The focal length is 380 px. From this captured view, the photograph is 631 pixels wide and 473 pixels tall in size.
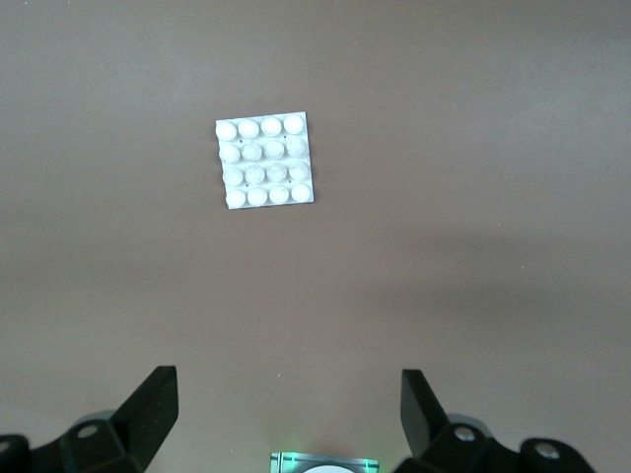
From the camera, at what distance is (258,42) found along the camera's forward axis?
516 millimetres

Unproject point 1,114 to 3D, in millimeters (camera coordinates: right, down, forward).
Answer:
(-459, -179, 549)

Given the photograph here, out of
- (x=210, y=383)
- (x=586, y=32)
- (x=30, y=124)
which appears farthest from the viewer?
(x=210, y=383)

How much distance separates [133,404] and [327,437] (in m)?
0.628

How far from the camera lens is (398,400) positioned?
644 mm

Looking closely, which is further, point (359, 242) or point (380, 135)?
point (359, 242)

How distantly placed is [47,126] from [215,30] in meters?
0.284

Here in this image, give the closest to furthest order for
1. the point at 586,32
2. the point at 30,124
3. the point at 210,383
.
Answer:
the point at 586,32
the point at 30,124
the point at 210,383

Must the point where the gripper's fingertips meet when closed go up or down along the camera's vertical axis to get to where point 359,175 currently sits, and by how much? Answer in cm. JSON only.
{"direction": "up", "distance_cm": 15.0}

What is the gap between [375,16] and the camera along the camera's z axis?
1.650 ft

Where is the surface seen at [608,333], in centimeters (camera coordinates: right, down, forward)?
(46.3, 15.2, 60.1)

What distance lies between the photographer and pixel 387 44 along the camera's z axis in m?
0.511

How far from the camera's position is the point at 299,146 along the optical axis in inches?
20.85

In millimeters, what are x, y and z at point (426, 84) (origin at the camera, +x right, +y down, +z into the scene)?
(149, -212, 522)

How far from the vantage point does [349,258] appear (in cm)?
58.6

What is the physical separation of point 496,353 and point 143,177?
0.618 meters

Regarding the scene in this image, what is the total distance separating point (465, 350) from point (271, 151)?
43.9 centimetres

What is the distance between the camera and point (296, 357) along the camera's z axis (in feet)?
2.067

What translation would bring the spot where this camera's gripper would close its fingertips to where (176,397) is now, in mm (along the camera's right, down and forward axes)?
(-53, 13, 8)

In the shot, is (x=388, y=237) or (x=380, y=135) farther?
(x=388, y=237)

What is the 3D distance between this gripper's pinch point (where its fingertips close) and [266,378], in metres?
0.515

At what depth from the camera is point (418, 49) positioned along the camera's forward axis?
51.2 cm

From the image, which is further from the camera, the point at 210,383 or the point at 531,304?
the point at 210,383

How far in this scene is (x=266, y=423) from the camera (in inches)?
26.12

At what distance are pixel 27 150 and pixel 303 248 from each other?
0.435m

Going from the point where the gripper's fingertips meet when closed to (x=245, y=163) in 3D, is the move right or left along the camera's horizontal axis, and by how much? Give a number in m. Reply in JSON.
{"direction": "left", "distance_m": 0.093}

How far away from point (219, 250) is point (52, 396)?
0.413 m
